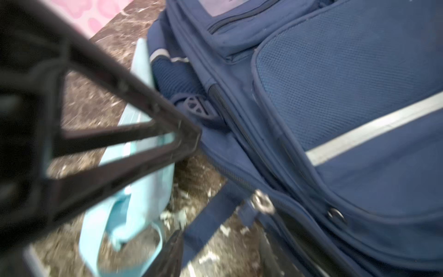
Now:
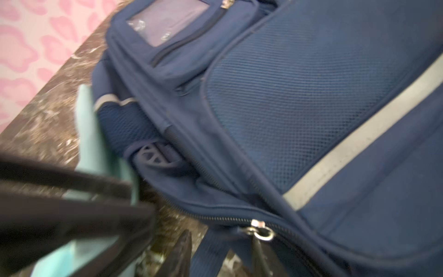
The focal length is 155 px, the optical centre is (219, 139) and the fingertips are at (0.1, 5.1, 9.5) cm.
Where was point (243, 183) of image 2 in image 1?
[270, 141]
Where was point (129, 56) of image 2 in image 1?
[188, 19]
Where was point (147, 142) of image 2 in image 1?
[190, 95]
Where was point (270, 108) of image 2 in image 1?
[308, 87]
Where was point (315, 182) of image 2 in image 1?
[335, 149]
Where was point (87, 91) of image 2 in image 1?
[144, 43]
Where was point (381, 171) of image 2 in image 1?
[391, 155]
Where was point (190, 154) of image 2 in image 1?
[229, 110]
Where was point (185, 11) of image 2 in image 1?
out of view
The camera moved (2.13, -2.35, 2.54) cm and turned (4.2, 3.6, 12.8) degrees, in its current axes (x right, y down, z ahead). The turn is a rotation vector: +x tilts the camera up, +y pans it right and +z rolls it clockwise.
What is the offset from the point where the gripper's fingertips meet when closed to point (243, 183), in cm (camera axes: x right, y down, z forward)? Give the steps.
Same point in image 1: (270, 141)
Lens distortion: small
With the camera's turn undone = (270, 141) rotated by (-4.2, -3.6, -12.8) degrees = (260, 142)
Shift in y = 142 − 183 = -41 px
Pixels from centre = 142 − 139 = 3 px
Depth = (focal length × move down − pixels from centre × move ahead) ÷ shift = (155 × (-2.35) − 3 × 2.54) ÷ (-41) = (-364.25 − 7.62) ÷ (-41) = -371.87 ÷ (-41) = 9.1 cm
Right of the camera ≈ 1.4 cm
Down from the camera ≈ 2.4 cm
Offset = (right, down, depth) − fingertips = (1.4, 2.4, 9.1) − (0.1, 5.1, 9.5) = (1.3, -2.7, -0.4) cm
Between the fingers? no
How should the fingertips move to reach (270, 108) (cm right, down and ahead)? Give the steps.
Same point in image 1: (308, 87)
Lens distortion: small
With the camera's turn undone = (308, 87) rotated by (-4.2, -3.6, -12.8) degrees = (282, 84)
Shift in y = 84 − 108 = -24 px
Pixels from centre = 84 − 139 = -55 px
Depth = (focal length × move down − pixels from centre × move ahead) ÷ shift = (155 × (-2.35) − (-55) × 2.54) ÷ (-24) = (-364.25 − (-139.7)) ÷ (-24) = -224.55 ÷ (-24) = 9.4 cm
Right of the camera ≈ 3.0 cm
Down from the camera ≈ -1.7 cm
Offset = (right, down, depth) − fingertips = (3.0, -1.7, 9.4) − (0.1, 5.1, 9.5) = (2.9, -6.8, -0.1) cm
Between the fingers? no
